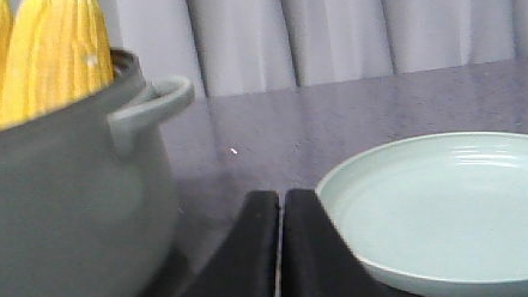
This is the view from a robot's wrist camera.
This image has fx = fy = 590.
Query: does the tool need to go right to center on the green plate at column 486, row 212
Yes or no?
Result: yes
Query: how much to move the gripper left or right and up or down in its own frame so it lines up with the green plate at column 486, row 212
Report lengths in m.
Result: right 0.136m and down 0.147m
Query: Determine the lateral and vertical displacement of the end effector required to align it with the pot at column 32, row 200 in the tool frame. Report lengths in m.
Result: left 0.120m and down 0.085m
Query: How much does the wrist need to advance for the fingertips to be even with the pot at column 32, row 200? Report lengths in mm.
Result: 152mm
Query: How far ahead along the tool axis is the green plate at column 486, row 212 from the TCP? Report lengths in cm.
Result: 23.5cm
